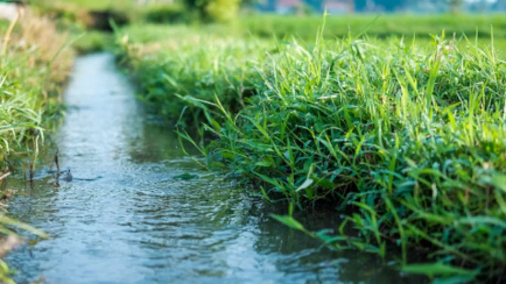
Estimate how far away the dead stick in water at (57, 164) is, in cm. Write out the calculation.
Endpoints: (56, 151), (58, 174)
Real size: about 14.3 cm
Apparent size = sqrt((58 - 56)^2 + (174 - 151)^2) = 23 px
Focal length: about 570 px
Depth = focal length * real size / apparent size = 570 * 14.3 / 23 = 354.4 cm
